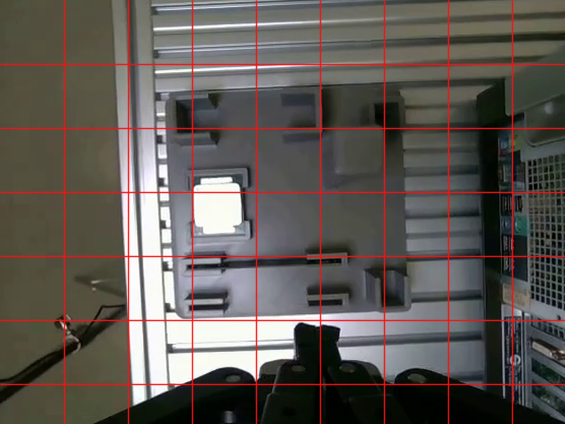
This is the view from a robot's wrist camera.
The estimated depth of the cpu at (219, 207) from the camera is 347 mm.
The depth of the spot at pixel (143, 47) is 367 mm.
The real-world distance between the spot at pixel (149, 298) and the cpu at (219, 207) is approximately 111 mm.
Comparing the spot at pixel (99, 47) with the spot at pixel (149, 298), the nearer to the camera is the spot at pixel (149, 298).
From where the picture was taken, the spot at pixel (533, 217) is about 309 mm away.
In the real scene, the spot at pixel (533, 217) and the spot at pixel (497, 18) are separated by 194 mm, point to point.
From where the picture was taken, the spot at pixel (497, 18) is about 375 mm away.
